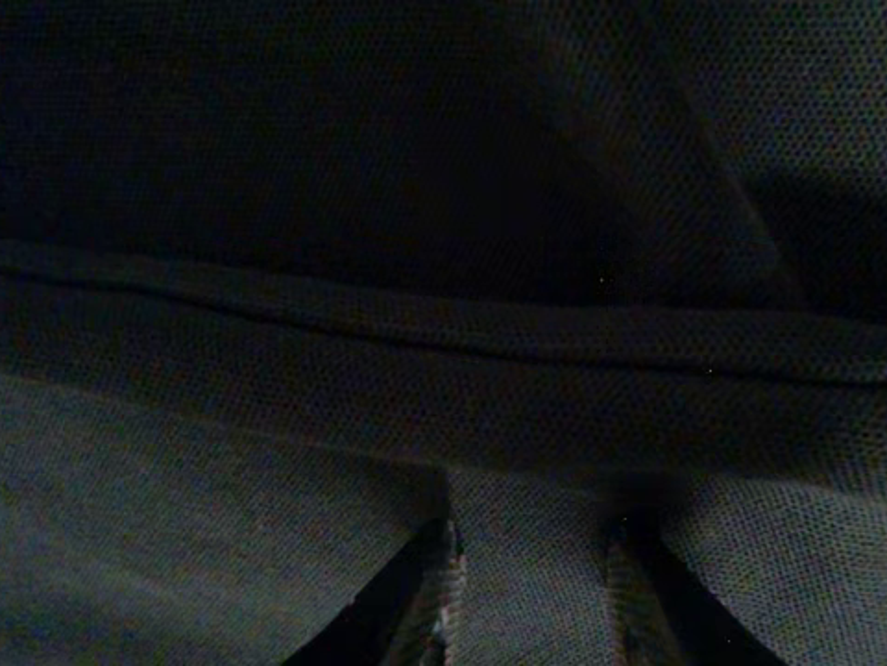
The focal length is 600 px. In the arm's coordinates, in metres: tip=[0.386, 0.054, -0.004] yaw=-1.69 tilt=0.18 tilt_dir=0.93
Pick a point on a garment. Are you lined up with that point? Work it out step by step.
Garment: at (520, 269)
Spot straight below the gripper: (531, 551)
Gap right in the picture ≈ -0.002 m
Gap up in the picture ≈ 0.046 m
Picture right, in the arm's axes = (cos(yaw), sin(yaw)) = (cos(-1.69), sin(-1.69)) = (-0.119, -0.993)
Picture up, in the arm's axes = (-sin(yaw), cos(yaw)) = (0.993, -0.119)
Move = gap right * picture right + gap up * picture up = -0.002 * (-0.119, -0.993) + 0.046 * (0.993, -0.119) = (0.046, -0.003) m
Target = tip + move = (0.386, 0.054) + (0.046, -0.003) = (0.432, 0.051) m
Length of the move = sqrt(0.046^2 + (-0.003)^2) = 0.046 m
Lined up (within 0.02 m)? 0.046 >= 0.02, so no
